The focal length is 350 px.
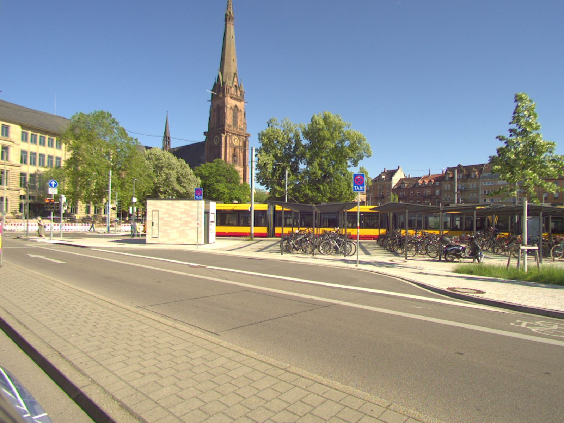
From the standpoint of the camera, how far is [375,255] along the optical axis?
17686mm

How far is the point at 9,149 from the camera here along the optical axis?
67014mm

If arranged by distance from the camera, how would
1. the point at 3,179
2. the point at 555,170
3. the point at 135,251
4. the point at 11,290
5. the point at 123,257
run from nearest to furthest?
the point at 11,290 < the point at 555,170 < the point at 123,257 < the point at 135,251 < the point at 3,179

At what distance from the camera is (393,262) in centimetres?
1506

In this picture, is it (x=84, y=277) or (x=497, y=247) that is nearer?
(x=84, y=277)

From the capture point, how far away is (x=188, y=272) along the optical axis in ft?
35.8

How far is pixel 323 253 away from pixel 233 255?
435 centimetres

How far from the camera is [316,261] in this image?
14289mm

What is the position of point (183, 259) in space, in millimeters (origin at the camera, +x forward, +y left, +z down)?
(14412, 3989, 1917)

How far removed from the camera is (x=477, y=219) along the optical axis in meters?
15.6

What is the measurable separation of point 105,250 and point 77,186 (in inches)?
1953

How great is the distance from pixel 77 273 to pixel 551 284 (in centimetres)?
1299

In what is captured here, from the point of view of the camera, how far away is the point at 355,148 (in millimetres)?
59381

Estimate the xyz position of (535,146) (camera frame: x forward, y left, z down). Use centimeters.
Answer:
(1061, -778, -193)

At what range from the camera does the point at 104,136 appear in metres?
63.2

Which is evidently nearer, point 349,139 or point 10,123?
point 349,139

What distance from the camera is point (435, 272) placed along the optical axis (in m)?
11.7

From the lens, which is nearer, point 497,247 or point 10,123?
point 497,247

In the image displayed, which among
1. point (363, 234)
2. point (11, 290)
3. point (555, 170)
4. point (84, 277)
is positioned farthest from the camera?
point (363, 234)

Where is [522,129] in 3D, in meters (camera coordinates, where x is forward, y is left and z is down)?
(11.20, -7.81, -2.58)

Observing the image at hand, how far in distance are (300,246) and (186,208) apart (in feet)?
28.8

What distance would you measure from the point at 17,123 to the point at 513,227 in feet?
268

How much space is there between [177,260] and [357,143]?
4978cm
